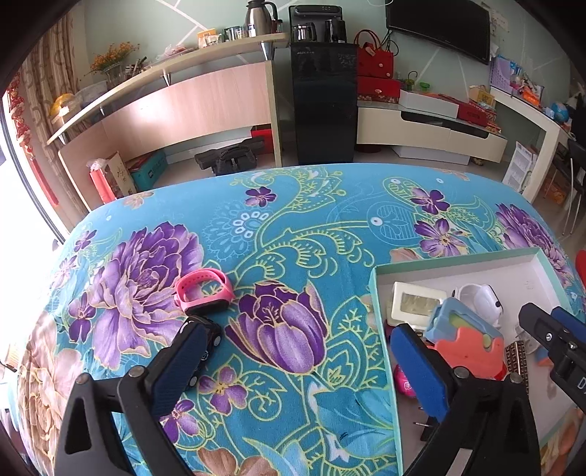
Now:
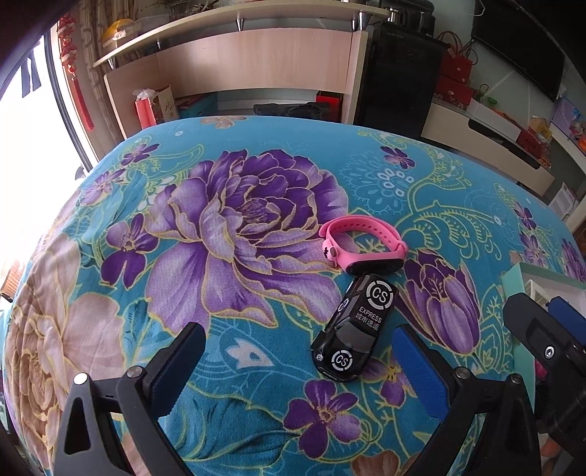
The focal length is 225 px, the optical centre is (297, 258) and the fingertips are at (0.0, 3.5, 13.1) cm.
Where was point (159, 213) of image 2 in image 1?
[95, 290]
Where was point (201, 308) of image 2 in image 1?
[117, 349]
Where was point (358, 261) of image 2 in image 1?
[188, 307]
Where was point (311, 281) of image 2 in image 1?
[170, 324]
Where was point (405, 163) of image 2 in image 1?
[264, 200]
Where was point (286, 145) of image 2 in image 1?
[171, 216]
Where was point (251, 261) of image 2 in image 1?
[140, 316]
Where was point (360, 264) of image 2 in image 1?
[191, 310]
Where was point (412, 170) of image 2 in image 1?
[270, 204]
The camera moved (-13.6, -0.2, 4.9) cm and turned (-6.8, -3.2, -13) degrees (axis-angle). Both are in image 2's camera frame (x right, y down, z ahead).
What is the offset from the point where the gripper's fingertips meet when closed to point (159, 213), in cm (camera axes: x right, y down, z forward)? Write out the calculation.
In image 1: (95, 290)
Lens distortion: too large to triangulate
Depth by eye ≈ 18.2 cm
Right of the camera ≈ -13.1 cm
Down from the camera ≈ -4.3 cm
Offset = (right, down, depth) − fingertips = (-13.1, -4.3, 18.2) − (0.0, 3.5, 13.1) = (-13.1, -7.8, 5.1) cm
Between the fingers? no
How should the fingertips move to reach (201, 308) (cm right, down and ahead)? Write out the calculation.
In image 1: (117, 349)
Lens distortion: too large to triangulate
Depth by eye ≈ 14.1 cm
Right of the camera ≈ -6.5 cm
Down from the camera ≈ 3.4 cm
Offset = (right, down, depth) − fingertips = (-6.5, 3.4, 14.1) − (0.0, 3.5, 13.1) = (-6.5, -0.1, 1.0) cm
Between the fingers? no
